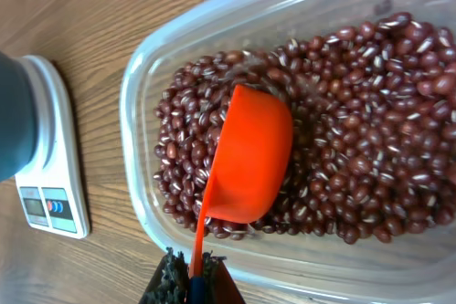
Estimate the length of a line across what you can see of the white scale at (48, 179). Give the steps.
Physical size: about 21.3 cm
Opposite edges: (30, 56), (57, 233)
Size in the image = sqrt((57 - 30)^2 + (233 - 56)^2) = 179 px
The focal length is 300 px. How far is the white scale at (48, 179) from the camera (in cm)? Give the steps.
Distance from the camera = focal length * physical size / size in the image = 300 * 21.3 / 179 = 35.7 cm
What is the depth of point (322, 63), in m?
0.14
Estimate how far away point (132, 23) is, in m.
0.26
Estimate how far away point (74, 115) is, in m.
0.34
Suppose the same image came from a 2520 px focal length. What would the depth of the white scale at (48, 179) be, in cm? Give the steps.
Distance from the camera = focal length * physical size / size in the image = 2520 * 21.3 / 179 = 299.9 cm
